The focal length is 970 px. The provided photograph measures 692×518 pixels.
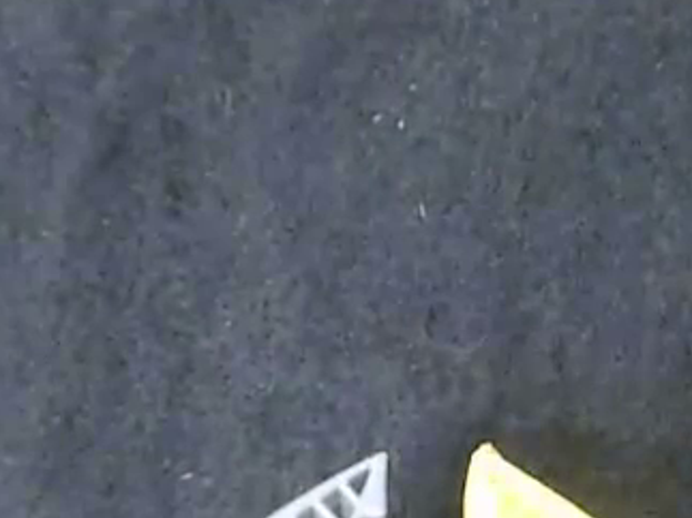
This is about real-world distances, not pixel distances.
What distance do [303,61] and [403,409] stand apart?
54 millimetres

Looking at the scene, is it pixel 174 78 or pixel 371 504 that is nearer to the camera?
pixel 371 504

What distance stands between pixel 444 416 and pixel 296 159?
44 mm

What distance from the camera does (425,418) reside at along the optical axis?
136 mm

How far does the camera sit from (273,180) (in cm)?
14.6

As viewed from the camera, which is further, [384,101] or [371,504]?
[384,101]

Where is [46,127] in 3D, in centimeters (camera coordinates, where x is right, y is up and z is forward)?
(-4.4, 1.9, 15.4)

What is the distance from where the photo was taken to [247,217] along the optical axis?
146 millimetres

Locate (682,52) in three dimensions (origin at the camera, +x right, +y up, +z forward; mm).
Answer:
(48, 30, 138)

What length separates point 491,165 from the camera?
0.461 ft

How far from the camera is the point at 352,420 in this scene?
0.14 metres

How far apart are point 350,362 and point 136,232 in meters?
0.04

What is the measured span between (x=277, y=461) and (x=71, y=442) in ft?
0.10

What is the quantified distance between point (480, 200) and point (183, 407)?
0.05 metres

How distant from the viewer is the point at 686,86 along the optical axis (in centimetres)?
13.7

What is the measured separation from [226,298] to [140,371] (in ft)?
0.05

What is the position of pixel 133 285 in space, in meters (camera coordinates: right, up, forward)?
(-0.031, -0.004, 0.147)

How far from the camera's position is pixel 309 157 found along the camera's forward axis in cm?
14.6

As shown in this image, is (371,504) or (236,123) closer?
(371,504)

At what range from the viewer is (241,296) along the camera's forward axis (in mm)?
144

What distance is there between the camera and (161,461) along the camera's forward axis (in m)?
0.14
